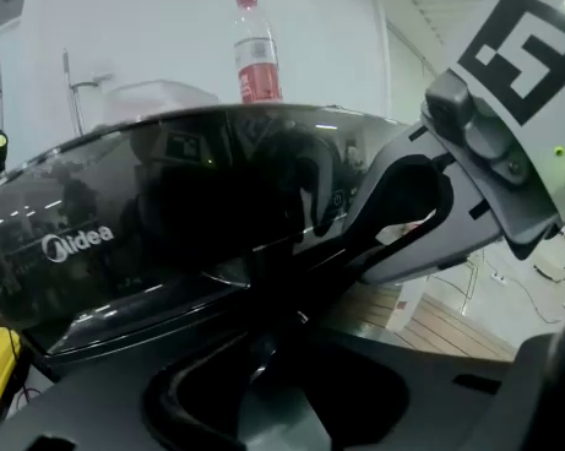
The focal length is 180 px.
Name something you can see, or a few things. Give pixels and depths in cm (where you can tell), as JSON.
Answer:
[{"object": "clear bottle", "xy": [256, 53]}, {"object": "washing machine door", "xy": [191, 206], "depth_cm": 10.0}]

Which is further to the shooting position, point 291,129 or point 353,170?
point 353,170

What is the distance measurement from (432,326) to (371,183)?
142.5cm

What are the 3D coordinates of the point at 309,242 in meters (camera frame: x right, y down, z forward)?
(0.024, 0.014, 0.160)

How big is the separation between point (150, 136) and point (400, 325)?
4.096 feet

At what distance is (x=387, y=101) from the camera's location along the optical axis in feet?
4.547

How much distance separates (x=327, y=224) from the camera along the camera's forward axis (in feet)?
0.546

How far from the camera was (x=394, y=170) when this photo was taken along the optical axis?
0.416 feet

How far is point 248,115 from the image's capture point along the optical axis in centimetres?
10.2

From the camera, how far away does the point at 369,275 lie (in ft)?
0.373

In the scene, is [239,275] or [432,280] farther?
[432,280]

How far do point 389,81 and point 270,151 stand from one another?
6.426ft

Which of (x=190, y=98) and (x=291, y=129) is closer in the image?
(x=291, y=129)

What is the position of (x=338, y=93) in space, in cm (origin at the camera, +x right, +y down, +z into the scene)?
(38.7, -90.3, 110.6)

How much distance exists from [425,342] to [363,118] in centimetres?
136.5

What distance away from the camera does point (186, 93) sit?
22.6 centimetres

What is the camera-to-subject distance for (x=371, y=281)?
0.371ft

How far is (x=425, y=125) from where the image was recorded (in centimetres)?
10.0
